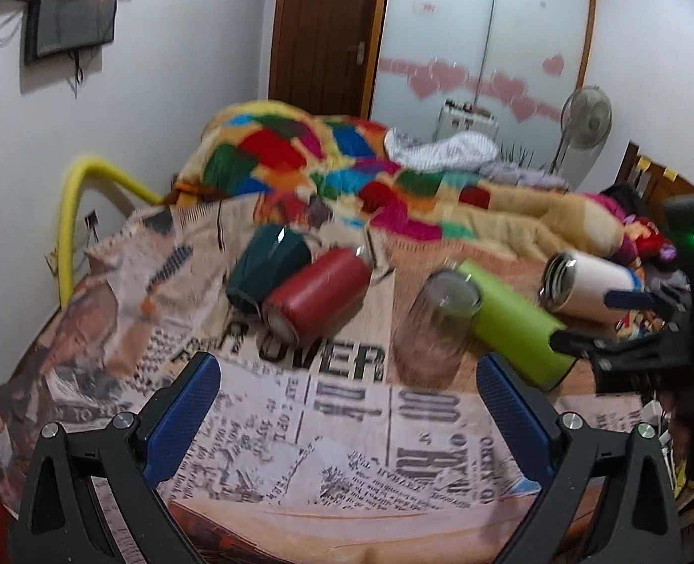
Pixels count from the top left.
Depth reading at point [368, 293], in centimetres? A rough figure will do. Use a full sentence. Relative to the camera, point [368, 293] sits at a depth of 36 cm.
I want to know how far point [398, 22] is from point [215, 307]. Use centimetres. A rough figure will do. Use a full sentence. The direct distance between point [398, 22] and point [215, 307] works out to 208 cm.
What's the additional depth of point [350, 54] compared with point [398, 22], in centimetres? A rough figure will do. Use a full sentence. Point [350, 54] is more remote from the camera than point [398, 22] by 62 cm.
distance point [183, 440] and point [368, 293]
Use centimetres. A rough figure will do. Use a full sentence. As the crow flies, point [183, 440] to point [368, 293] is 30 cm.
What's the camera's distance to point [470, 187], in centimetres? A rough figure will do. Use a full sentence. Relative to the camera, point [470, 187] sits at a depth of 76 cm.
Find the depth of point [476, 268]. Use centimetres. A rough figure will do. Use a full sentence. From the lens, point [476, 268] is about 32 cm away.
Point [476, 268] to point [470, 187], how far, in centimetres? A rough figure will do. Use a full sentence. Between point [476, 268] and point [470, 187], the distance is 54 cm.
